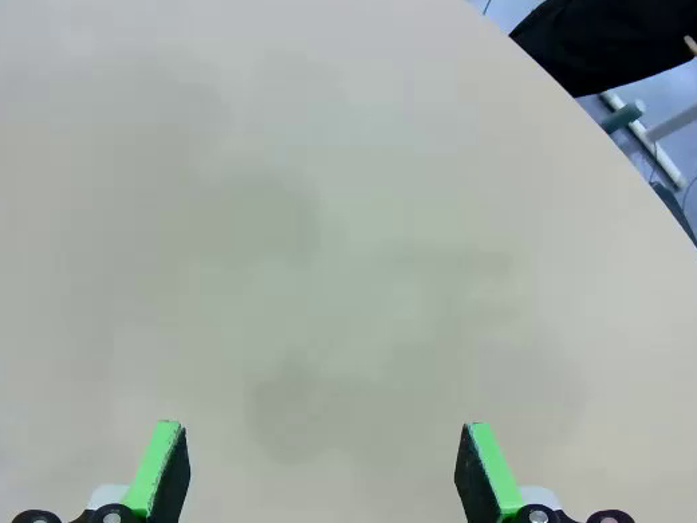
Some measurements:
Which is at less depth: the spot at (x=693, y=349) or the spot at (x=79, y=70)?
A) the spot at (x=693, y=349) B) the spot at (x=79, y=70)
B
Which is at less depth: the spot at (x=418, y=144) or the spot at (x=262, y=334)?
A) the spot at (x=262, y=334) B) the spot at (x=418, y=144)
A
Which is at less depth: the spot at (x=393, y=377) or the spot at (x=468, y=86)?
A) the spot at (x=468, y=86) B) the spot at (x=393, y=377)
B
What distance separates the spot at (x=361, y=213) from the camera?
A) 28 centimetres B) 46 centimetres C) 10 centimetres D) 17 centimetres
A
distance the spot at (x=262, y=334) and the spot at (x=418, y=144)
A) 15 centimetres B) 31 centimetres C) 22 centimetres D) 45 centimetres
A
